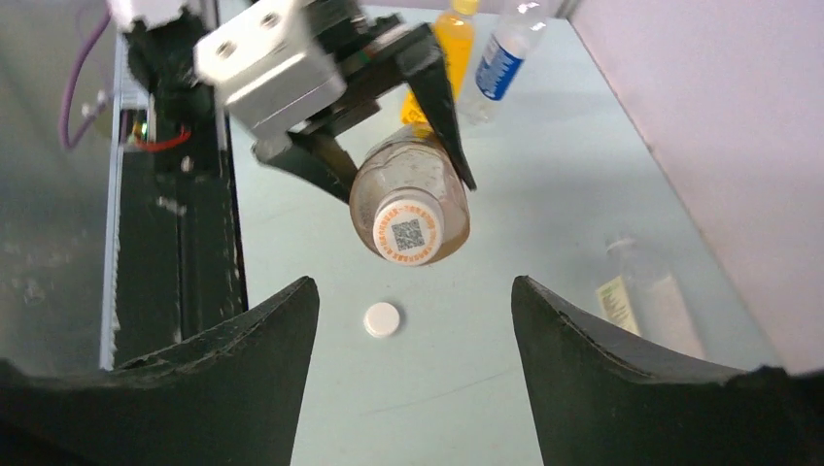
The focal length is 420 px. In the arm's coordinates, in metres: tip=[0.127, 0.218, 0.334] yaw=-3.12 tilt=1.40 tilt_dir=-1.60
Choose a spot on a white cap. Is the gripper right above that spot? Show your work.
White cap: pixel (407, 228)
Where the gripper would land: (338, 403)
Offset right in the picture ≈ 0.001 m
Offset up in the picture ≈ 0.028 m
Picture right, in the arm's axes = (cos(yaw), sin(yaw)) = (cos(-3.12), sin(-3.12)) = (-1.000, -0.022)
Picture up, in the arm's axes = (-sin(yaw), cos(yaw)) = (0.022, -1.000)
Move = offset right × picture right + offset up × picture up = 0.001 × (-1.000, -0.022) + 0.028 × (0.022, -1.000) = (0.000, -0.028) m
Target = tip + move = (0.127, 0.218) + (0.000, -0.028) = (0.127, 0.190) m
Length of the move = √(0.000² + (-0.028)²) = 0.028 m
Lined up (within 0.02 m)? 0.028 ≥ 0.02, so no
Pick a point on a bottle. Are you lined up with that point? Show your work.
Bottle: pixel (407, 199)
Where the gripper would land: (338, 403)
Offset right in the picture ≈ -0.001 m
Offset up in the picture ≈ 0.037 m
Picture right, in the arm's axes = (cos(yaw), sin(yaw)) = (cos(-3.12), sin(-3.12)) = (-1.000, -0.022)
Picture up, in the arm's axes = (-sin(yaw), cos(yaw)) = (0.022, -1.000)
Move = offset right × picture right + offset up × picture up = -0.001 × (-1.000, -0.022) + 0.037 × (0.022, -1.000) = (0.002, -0.037) m
Target = tip + move = (0.127, 0.218) + (0.002, -0.037) = (0.129, 0.181) m
Length of the move = √(0.002² + (-0.037)²) = 0.037 m
Lined up (within 0.02 m)? 0.037 ≥ 0.02, so no
